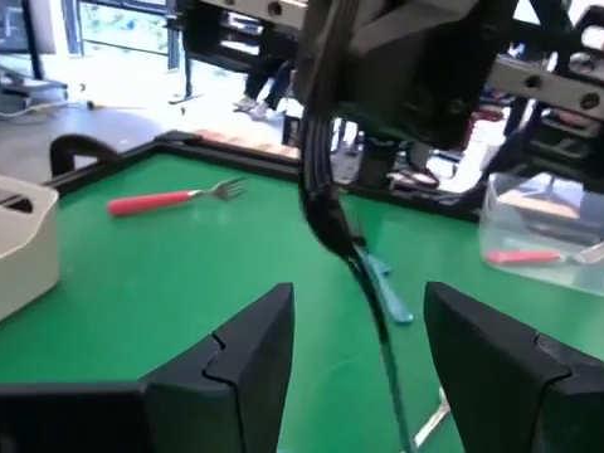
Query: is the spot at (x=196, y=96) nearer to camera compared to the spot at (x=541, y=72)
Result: no
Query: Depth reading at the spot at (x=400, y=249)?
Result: 50.0 centimetres
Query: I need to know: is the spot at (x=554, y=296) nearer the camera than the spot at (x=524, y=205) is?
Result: yes
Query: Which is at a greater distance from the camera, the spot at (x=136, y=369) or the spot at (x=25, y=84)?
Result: the spot at (x=25, y=84)
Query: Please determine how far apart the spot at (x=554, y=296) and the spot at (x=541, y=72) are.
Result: 38.8 centimetres
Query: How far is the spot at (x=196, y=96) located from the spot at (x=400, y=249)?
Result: 441.3 centimetres
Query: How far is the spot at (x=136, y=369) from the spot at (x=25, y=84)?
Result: 427.6 centimetres
